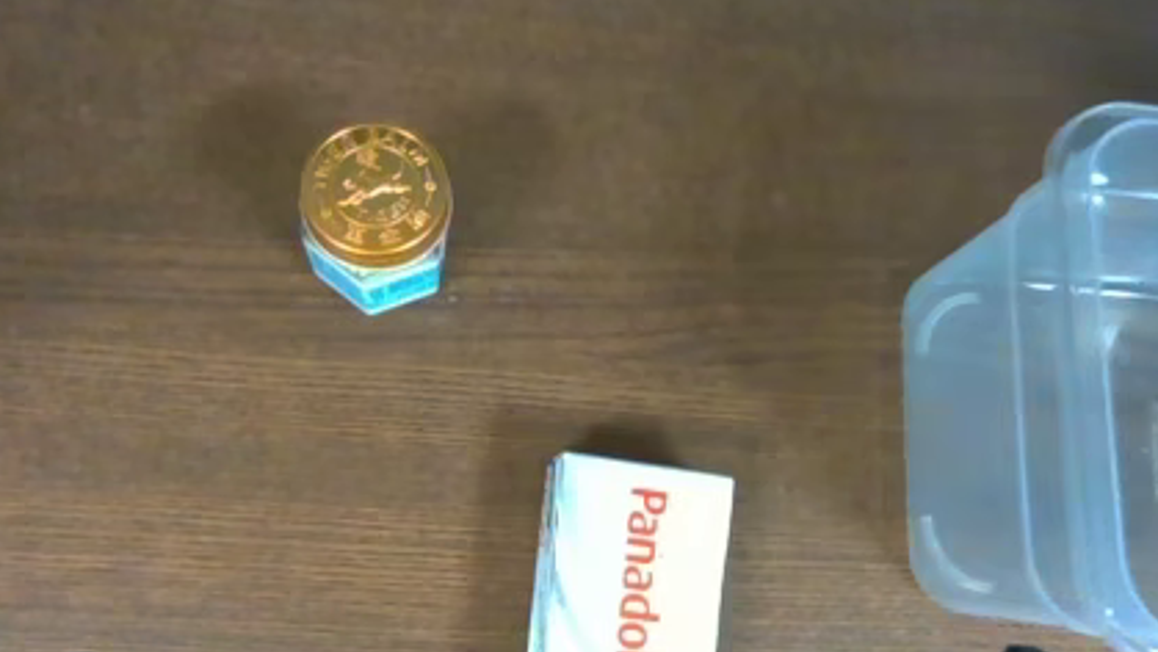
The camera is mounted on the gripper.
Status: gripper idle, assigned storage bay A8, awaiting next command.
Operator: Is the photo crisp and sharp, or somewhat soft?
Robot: It looks somewhat soft and slightly blurry.
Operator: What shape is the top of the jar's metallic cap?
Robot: The top of the cap is round.
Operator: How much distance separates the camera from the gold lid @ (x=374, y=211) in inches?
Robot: 9.4
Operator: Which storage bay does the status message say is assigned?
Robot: Bay A8
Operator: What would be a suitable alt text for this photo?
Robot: A small jar with a gold lid, a white Panadol box and a clear plastic container on a dark wooden surface.
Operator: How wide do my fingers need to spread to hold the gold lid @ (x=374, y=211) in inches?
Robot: 1.5
